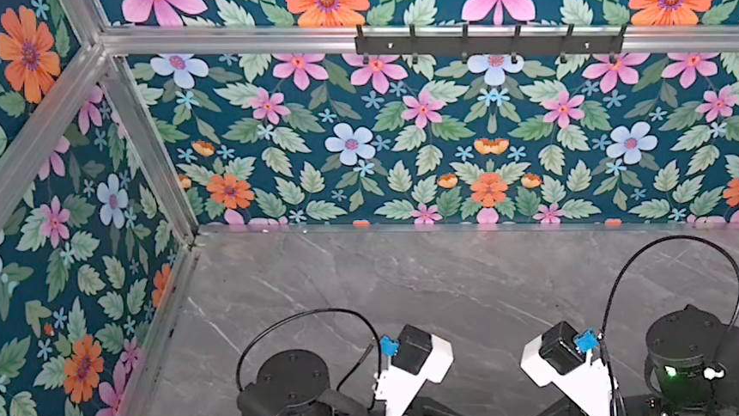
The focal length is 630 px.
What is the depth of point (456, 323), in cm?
109.5
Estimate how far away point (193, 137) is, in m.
1.10
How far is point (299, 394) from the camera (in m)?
0.49
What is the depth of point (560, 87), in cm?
103.9
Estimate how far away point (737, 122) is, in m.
1.09
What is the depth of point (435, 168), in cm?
116.3
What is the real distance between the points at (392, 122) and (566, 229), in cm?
40.4
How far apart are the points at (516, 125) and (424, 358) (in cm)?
67.2
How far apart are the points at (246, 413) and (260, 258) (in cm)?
74.3
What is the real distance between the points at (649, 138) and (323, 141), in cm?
58.0
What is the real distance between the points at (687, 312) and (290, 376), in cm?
31.9
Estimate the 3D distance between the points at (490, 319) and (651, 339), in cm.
63.1
